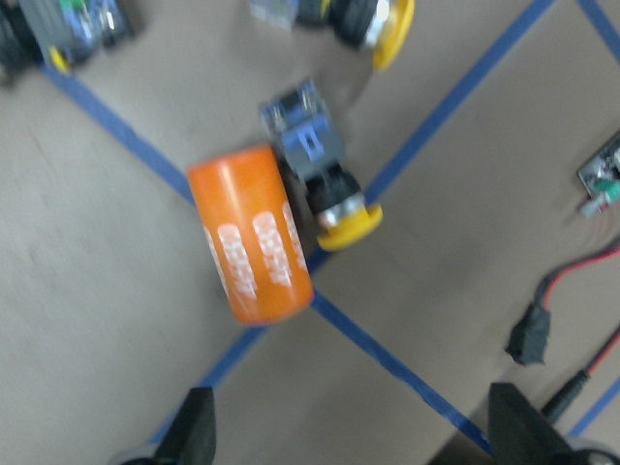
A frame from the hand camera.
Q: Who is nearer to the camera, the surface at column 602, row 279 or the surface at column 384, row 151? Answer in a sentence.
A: Looking at the surface at column 602, row 279 and the surface at column 384, row 151, the camera sits closer to the surface at column 384, row 151.
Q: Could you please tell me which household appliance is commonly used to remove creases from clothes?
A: An iron
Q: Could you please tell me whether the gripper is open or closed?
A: The gripper appears to be open.
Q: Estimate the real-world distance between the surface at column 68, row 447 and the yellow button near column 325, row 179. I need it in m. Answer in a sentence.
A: The surface at column 68, row 447 and the yellow button near column 325, row 179 are 0.222m apart.
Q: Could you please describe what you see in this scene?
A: A grey surface marked with crossing blue lines holds an orange cylinder with white markings, next to a grey and black switch-like part with a yellow end. Similar parts are partly visible along the top edge, and on the right there are red and black wires with black connectors and a small electronic part. Dark gripper tips show at the bottom edge.
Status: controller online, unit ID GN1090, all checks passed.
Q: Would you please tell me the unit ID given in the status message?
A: GN1090
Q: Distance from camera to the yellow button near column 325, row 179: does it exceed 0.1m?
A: yep
